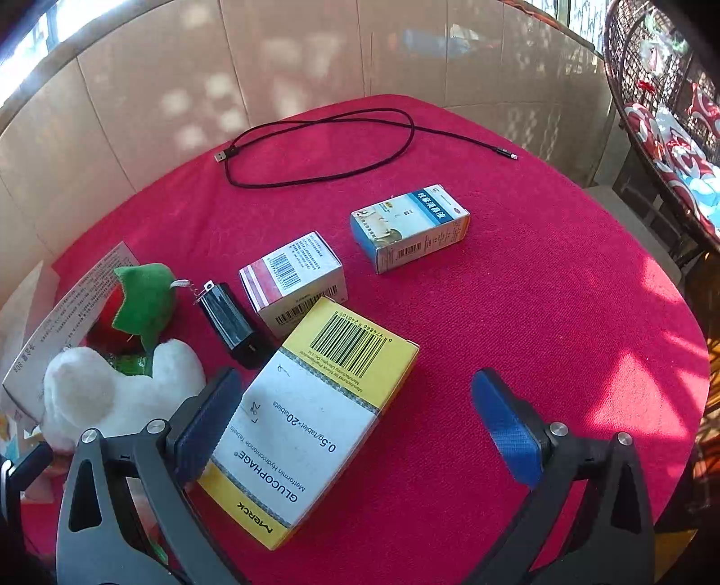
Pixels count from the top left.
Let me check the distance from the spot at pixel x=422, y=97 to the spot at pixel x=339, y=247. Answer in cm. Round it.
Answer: ~45 cm
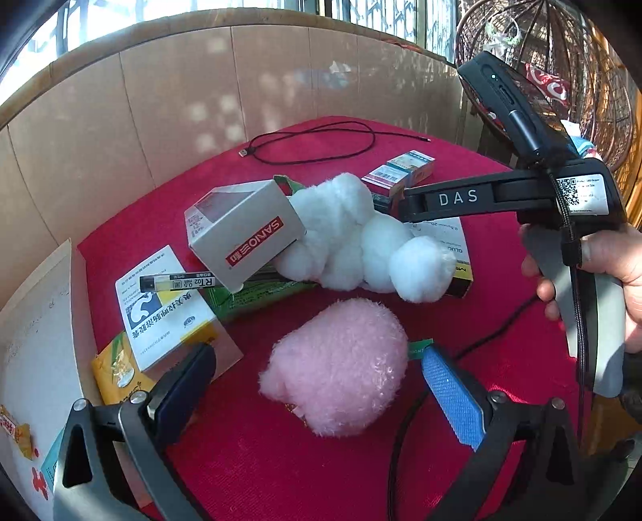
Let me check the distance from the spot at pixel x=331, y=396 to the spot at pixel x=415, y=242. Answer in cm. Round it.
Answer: ~8 cm
